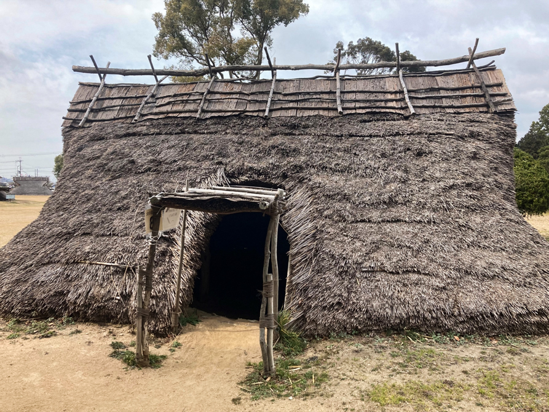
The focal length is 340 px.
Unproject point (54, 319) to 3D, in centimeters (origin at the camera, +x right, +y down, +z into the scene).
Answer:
(-355, 183, 555)

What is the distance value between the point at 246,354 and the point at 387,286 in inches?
89.0

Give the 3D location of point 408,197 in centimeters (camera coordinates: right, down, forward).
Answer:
(234, -14, 600)

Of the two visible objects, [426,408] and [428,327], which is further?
[428,327]

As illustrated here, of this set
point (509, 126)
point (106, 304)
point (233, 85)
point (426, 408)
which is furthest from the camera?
point (233, 85)

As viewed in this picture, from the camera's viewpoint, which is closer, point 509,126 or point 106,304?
point 106,304

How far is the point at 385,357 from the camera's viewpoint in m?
4.38

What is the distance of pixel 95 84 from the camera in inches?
368

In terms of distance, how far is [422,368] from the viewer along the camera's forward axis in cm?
409

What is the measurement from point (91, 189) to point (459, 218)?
692cm

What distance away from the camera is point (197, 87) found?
888 centimetres

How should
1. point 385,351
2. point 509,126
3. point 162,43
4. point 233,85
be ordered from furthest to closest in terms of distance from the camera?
1. point 162,43
2. point 233,85
3. point 509,126
4. point 385,351

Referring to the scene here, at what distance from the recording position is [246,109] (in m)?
8.06

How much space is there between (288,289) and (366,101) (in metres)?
4.80

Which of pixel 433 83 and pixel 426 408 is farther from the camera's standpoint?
pixel 433 83

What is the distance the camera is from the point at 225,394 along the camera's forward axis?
3.77 metres

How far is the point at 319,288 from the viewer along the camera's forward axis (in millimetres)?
5145

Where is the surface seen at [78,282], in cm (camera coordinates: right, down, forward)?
(-317, 124, 557)

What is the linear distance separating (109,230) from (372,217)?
4.59m

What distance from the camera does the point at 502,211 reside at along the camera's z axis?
5.84m

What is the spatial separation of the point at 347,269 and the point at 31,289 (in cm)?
515

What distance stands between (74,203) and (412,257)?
6.31m

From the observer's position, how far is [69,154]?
8.12 metres
